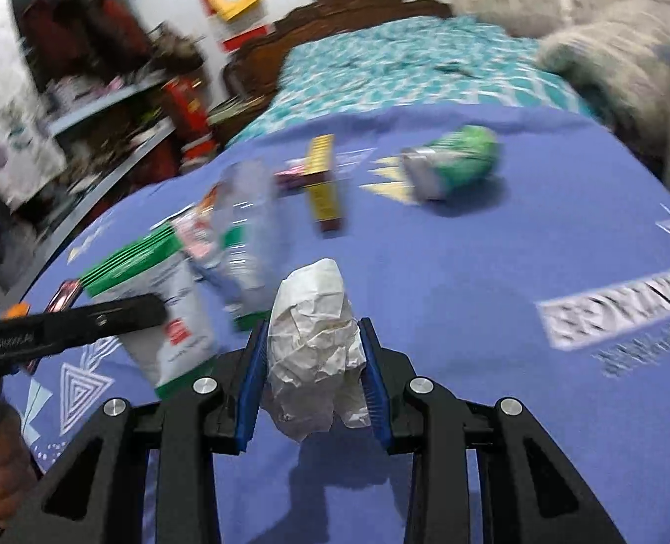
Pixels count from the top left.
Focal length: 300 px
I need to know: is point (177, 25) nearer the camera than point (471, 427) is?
no
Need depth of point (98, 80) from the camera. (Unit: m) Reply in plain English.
Roughly 1.019m.
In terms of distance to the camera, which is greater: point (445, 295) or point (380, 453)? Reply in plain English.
Point (445, 295) is the more distant one.
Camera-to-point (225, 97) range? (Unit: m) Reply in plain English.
The camera is 1.947m from point (225, 97).
